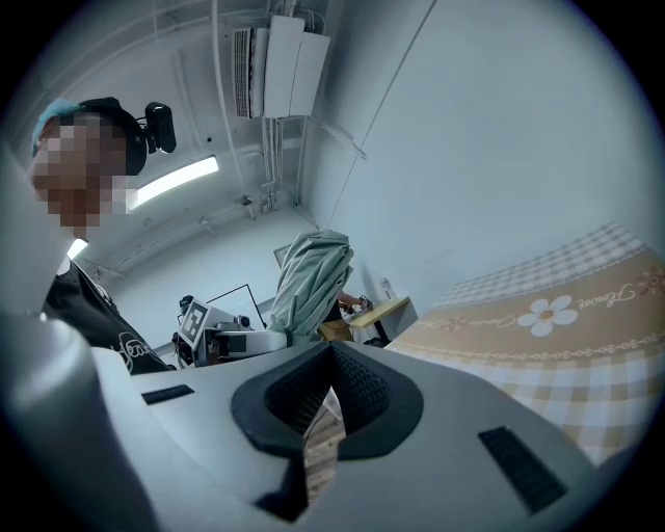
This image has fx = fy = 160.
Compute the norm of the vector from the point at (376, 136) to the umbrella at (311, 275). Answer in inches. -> 56.7
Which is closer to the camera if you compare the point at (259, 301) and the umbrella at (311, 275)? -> umbrella at (311, 275)
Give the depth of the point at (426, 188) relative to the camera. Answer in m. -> 0.928
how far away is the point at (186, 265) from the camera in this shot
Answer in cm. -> 220.3
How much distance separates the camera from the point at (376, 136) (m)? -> 1.062
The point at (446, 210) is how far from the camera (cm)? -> 86.7
